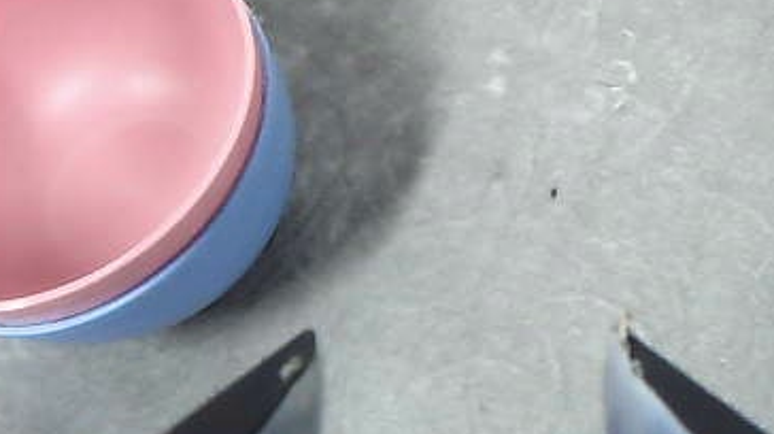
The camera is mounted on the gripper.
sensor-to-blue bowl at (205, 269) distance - 305 millimeters
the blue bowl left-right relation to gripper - left
